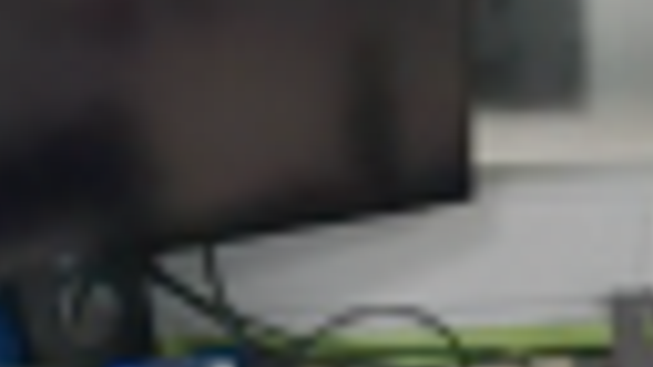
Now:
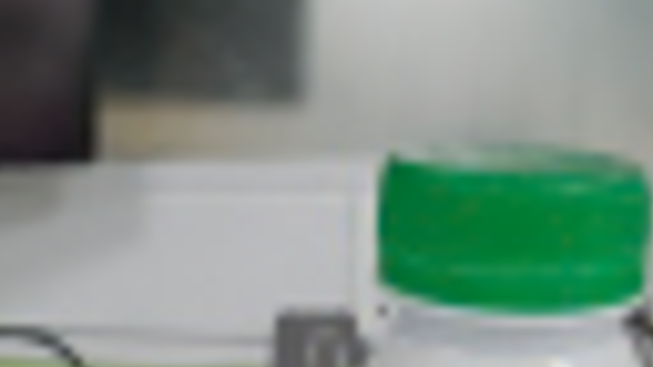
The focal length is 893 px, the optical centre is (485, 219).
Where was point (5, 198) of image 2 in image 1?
[379, 216]
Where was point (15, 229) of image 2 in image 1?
[388, 237]
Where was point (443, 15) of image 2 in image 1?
out of view
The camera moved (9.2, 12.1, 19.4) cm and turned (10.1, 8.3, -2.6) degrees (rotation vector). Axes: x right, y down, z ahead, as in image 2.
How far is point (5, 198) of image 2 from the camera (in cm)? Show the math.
Match in image 1: (379, 216)
Lens distortion: too large to triangulate
Estimated depth ~ 45.2 cm
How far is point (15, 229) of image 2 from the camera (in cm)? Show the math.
Match in image 1: (388, 237)
Lens distortion: too large to triangulate
Estimated depth ~ 45.7 cm
